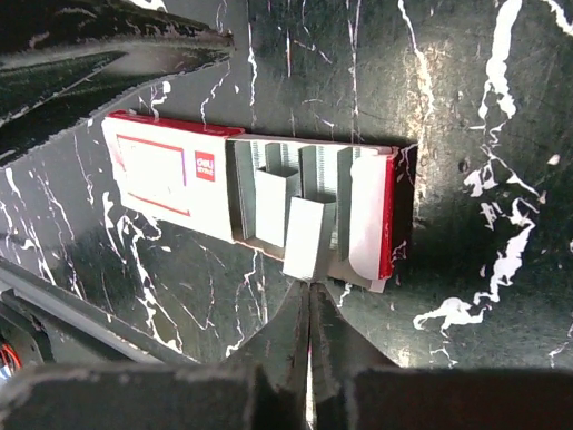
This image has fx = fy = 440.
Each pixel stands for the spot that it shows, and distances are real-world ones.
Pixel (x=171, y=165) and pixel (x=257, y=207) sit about 3.8 cm from each other.
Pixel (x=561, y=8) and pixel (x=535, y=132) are 2.6 cm apart.
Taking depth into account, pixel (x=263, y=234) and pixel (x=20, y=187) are 21.1 cm apart.
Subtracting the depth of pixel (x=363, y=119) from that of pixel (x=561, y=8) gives -3.6 cm.
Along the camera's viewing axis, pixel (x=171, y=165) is 16.4 cm out.
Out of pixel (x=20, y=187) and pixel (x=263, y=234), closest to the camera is pixel (x=263, y=234).
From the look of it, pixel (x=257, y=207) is 15.0 cm from the camera.
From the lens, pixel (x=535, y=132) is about 9.9 cm away.
